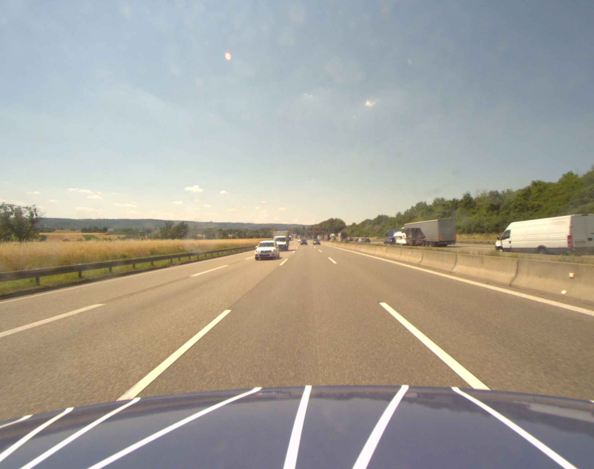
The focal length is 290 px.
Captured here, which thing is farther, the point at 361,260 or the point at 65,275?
the point at 361,260

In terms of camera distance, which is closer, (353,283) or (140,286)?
(353,283)

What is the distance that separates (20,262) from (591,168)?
228 ft

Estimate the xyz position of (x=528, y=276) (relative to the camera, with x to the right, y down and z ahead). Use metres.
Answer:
(6.35, 1.14, 7.50)

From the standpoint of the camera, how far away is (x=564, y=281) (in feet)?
20.9

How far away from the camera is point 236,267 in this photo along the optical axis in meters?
18.8

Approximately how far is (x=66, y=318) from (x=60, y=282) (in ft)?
22.9

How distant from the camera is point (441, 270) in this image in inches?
481

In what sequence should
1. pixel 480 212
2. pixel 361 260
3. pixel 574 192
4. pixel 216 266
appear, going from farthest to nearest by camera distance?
pixel 480 212 > pixel 574 192 > pixel 361 260 > pixel 216 266

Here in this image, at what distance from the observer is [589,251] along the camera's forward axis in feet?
48.4

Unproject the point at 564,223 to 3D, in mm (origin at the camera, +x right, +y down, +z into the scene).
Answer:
(15488, -641, 15851)

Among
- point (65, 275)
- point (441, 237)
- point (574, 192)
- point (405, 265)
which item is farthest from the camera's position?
point (574, 192)

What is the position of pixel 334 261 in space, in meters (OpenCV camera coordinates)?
(2.78, 1.99, 20.50)

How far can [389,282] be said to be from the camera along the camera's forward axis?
34.0 ft

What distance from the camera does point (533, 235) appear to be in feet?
59.5

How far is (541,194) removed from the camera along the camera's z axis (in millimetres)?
48870

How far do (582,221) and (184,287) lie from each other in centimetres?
2040

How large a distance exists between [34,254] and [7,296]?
5822mm

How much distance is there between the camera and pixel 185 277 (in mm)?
14286

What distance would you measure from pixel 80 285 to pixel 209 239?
105 ft

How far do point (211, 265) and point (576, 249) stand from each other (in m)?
22.5

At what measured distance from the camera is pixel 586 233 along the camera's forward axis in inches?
582

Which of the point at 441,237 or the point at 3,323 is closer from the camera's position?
the point at 3,323
